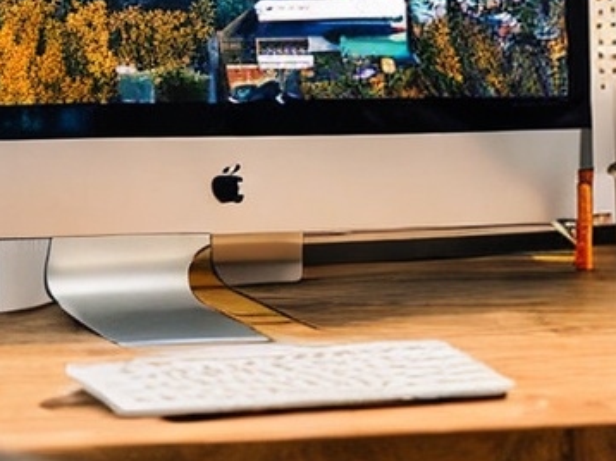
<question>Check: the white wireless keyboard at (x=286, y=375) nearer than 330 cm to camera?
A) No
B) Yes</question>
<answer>B</answer>
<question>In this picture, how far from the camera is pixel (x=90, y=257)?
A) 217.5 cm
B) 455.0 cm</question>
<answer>A</answer>
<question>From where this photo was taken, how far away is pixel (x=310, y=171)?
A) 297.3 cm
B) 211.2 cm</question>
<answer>B</answer>
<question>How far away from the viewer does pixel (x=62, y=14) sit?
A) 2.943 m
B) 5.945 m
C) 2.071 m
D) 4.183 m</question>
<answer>C</answer>
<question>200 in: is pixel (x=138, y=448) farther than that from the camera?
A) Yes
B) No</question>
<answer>B</answer>
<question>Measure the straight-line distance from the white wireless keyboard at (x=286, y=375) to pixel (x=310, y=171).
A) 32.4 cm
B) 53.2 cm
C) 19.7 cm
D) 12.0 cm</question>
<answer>A</answer>
